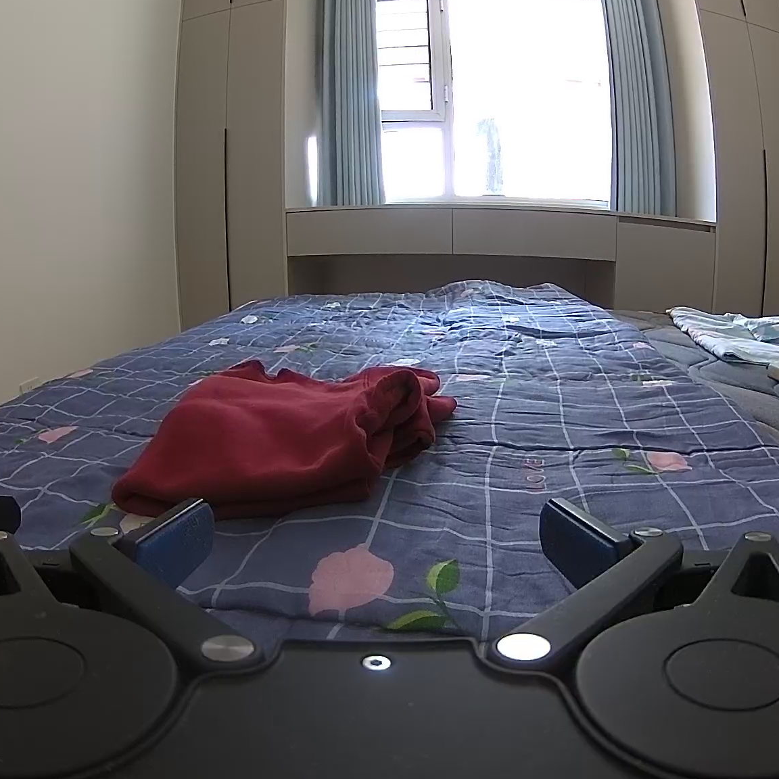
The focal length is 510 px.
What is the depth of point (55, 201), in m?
1.396
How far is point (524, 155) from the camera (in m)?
2.300
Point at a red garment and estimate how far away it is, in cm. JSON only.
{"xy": [255, 444], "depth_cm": 34.6}
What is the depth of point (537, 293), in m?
1.401
